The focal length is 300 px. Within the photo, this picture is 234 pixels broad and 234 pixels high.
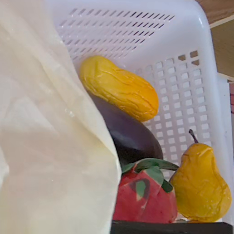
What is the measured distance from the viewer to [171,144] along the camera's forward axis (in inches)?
17.22

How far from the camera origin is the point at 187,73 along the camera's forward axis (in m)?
0.430

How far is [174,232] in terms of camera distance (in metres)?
0.207

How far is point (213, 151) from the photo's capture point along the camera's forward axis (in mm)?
407

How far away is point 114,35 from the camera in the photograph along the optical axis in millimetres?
358

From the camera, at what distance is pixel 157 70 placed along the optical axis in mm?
445

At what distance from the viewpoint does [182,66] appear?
431 mm

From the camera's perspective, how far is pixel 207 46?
41.5cm

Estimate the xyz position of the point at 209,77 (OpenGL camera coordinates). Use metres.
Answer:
(0.103, 0.041, -0.416)
